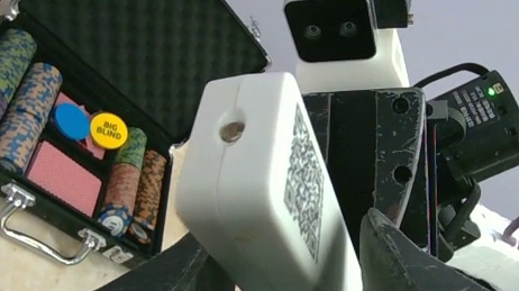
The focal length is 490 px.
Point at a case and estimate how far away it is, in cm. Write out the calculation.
Position in the image: (130, 21)
Edge pixels: (13, 6), (171, 167)
Size in pixels = sqrt((171 - 13)**2 + (167 - 6)**2) = 226 px
Real size ~ 29.2 cm
Distance from the camera = focal length * real size / size in pixels = 490 * 29.2 / 226 = 63.3 cm
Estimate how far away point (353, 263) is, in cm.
11.8
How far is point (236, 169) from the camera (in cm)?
9.7
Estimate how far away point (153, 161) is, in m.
0.70
